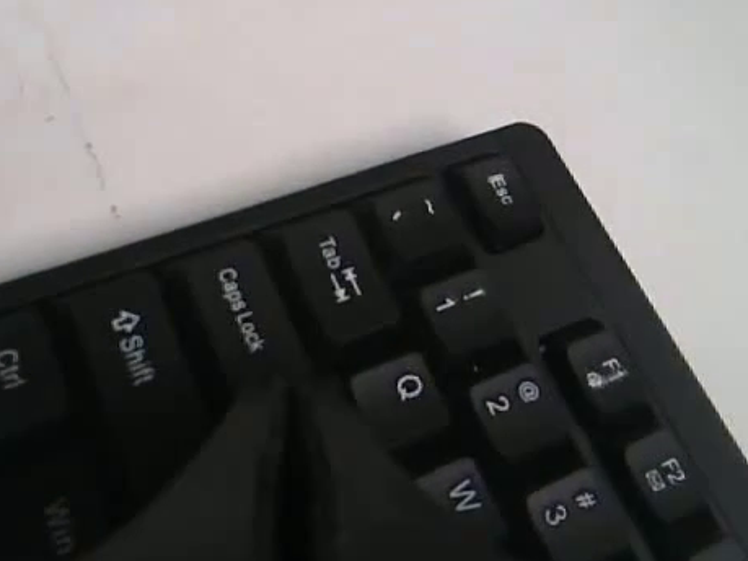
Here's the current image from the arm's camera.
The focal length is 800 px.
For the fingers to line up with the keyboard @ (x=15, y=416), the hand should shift 41 mm to the left.
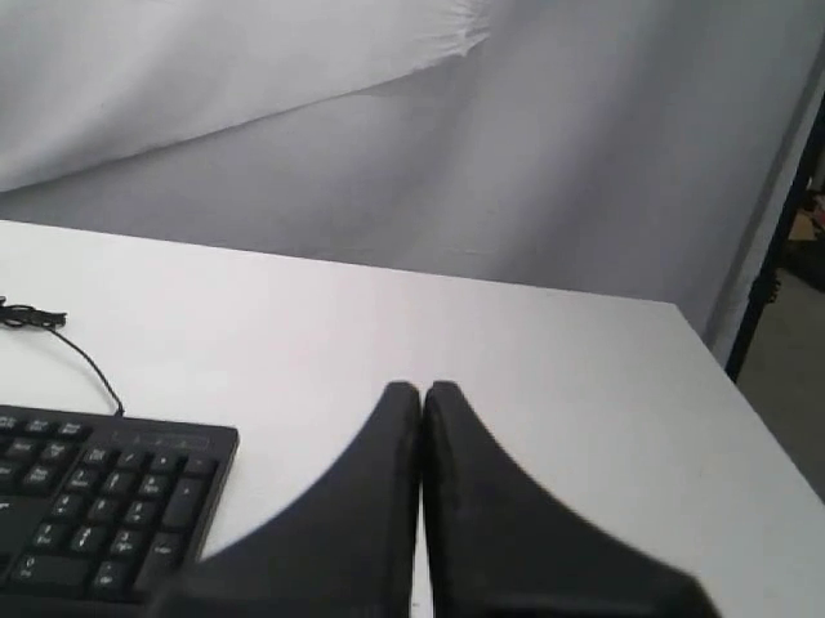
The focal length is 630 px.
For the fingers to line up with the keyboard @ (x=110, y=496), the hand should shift 161 mm to the left.
